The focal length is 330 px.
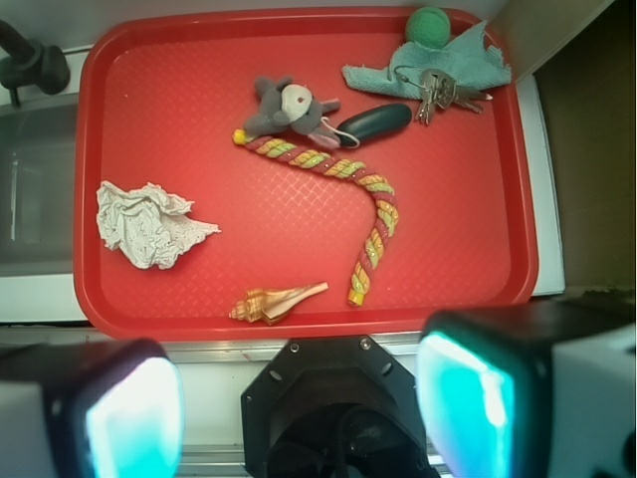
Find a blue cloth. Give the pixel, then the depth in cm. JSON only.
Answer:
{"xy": [438, 65], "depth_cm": 30.3}

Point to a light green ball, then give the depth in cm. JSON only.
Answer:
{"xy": [428, 24], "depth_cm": 28.7}

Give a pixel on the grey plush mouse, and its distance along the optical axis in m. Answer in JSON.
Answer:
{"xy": [290, 109], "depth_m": 0.280}

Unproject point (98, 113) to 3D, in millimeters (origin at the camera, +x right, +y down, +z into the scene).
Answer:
(-199, -127, 306)

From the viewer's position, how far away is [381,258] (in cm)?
29.6

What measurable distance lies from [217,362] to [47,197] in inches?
9.35

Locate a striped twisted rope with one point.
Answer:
(350, 170)

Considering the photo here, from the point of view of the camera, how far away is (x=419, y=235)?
30.2 cm

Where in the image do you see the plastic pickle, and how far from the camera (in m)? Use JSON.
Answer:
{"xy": [373, 121], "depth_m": 0.295}

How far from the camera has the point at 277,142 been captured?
0.982 feet

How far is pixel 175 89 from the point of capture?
0.312m

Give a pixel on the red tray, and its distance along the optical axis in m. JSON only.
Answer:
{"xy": [180, 111], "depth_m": 0.310}

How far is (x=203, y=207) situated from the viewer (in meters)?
0.303

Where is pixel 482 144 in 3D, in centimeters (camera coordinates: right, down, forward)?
(17.4, -9.6, 31.0)

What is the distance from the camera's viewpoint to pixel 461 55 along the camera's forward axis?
0.983 feet

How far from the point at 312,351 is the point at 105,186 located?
0.773 ft

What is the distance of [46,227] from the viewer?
1.021ft

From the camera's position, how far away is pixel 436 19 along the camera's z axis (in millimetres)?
286

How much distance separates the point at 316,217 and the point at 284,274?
0.060m

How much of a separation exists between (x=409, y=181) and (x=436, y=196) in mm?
29
